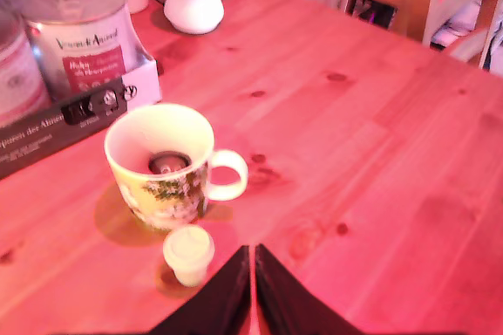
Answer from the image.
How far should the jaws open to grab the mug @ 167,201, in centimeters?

8.1cm.

